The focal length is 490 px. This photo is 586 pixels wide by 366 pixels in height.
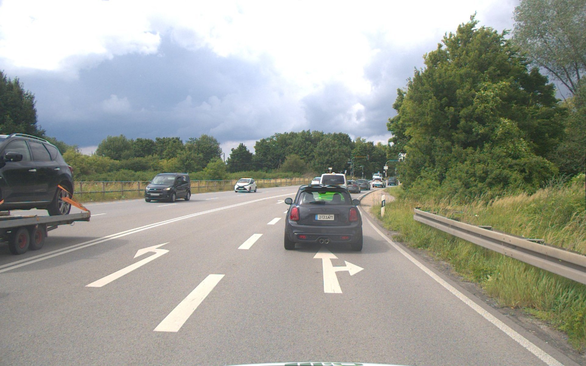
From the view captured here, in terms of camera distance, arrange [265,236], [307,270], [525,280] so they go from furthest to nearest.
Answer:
[265,236] → [307,270] → [525,280]

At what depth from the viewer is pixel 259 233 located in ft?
46.8

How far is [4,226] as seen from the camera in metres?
8.68

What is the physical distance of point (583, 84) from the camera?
28505 millimetres

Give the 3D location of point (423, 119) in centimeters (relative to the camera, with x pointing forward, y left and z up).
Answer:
(2785, -710, 325)

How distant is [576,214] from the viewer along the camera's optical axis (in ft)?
44.3

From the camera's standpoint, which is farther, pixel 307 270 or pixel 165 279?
pixel 307 270

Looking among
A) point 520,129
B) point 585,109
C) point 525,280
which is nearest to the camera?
point 525,280

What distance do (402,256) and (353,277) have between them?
271 cm

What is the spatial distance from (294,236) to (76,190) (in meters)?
5.40

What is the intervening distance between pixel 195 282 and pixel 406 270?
368 centimetres

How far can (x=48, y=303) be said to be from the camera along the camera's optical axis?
5.93m

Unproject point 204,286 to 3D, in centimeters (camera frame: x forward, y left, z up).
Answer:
(707, 134, -146)

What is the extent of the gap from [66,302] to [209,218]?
43.9 ft

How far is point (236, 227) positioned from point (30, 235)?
646cm

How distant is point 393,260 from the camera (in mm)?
9698

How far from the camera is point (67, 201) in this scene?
1131cm

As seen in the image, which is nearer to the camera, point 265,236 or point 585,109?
point 265,236

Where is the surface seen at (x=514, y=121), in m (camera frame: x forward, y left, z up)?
(28.46, -12.49, 3.24)

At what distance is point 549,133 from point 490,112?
7052 mm

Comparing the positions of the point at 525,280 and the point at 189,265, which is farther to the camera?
the point at 189,265

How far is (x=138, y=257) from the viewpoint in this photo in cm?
957

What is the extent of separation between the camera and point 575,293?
572 centimetres
